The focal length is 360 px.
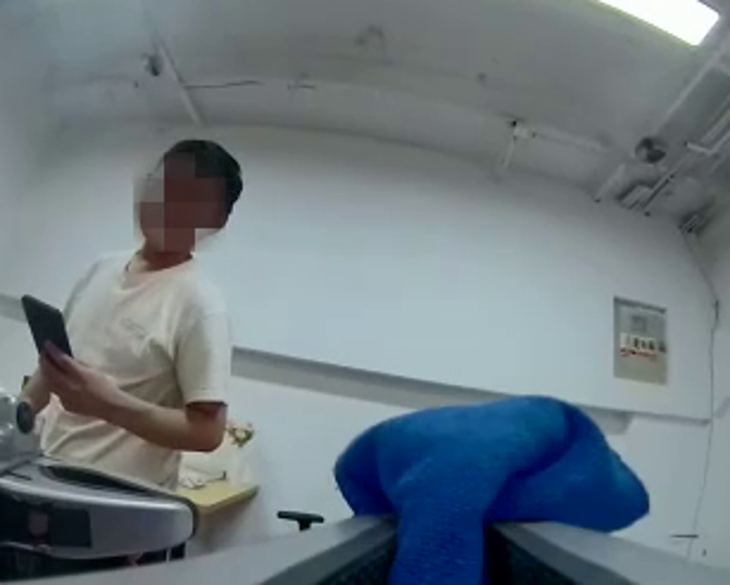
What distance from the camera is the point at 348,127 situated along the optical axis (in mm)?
2534

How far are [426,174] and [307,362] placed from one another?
1.459 m

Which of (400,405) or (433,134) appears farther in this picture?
(433,134)

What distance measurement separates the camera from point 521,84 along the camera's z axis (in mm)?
1998

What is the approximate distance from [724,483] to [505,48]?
3.027m

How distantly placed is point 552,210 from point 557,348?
0.999m

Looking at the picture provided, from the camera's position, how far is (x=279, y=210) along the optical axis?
238.2 cm

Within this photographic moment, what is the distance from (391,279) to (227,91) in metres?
1.810

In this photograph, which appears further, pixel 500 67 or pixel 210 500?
pixel 500 67

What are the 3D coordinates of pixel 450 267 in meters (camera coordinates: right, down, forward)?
(0.515, -0.159, 2.151)

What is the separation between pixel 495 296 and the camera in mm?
2065

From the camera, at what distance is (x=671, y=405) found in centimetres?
169.1

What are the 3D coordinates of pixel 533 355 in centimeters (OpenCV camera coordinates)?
(98.0, 36.0, 191.6)

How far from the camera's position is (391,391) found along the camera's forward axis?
1995mm

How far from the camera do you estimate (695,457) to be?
5.063ft

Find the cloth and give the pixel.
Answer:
(476,467)

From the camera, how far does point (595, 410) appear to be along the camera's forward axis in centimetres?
179.5
